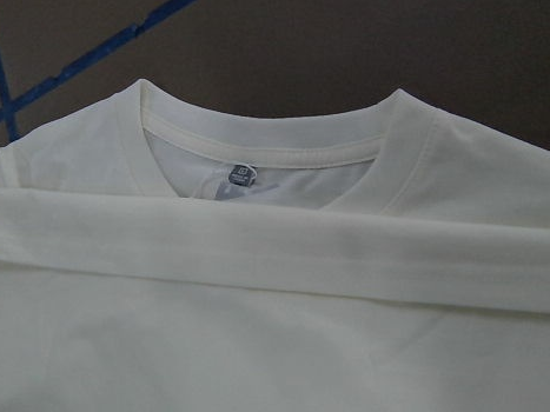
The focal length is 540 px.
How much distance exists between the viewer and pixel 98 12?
14.73 inches

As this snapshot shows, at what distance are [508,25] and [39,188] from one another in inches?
10.71

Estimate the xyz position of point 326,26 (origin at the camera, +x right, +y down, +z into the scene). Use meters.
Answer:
(0.029, -0.100, 0.309)

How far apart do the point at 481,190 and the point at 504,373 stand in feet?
0.25

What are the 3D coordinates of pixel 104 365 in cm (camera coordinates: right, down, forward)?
(-9.8, 9.1, 30.5)

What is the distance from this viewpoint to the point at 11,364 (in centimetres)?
33.3

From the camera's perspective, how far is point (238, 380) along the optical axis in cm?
27.0

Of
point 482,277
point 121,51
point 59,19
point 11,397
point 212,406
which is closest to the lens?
point 482,277

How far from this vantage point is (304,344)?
258 millimetres

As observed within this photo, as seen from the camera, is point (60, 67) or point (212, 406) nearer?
point (212, 406)

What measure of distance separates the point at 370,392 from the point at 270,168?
116 mm

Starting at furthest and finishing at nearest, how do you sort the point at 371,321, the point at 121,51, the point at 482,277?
the point at 121,51
the point at 371,321
the point at 482,277

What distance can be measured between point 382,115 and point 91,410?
0.23m

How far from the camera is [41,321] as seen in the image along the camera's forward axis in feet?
1.08

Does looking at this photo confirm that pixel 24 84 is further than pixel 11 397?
Yes

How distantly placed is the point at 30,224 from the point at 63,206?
2.9 centimetres

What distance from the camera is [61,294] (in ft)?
1.06

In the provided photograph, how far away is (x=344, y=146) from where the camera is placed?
25.3 cm

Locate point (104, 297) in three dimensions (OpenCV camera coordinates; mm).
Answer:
(-98, 53, 308)

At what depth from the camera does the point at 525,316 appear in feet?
0.74

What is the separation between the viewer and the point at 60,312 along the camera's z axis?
12.68 inches

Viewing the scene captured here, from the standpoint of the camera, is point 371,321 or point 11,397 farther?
point 11,397

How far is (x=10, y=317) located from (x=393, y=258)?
9.74 inches
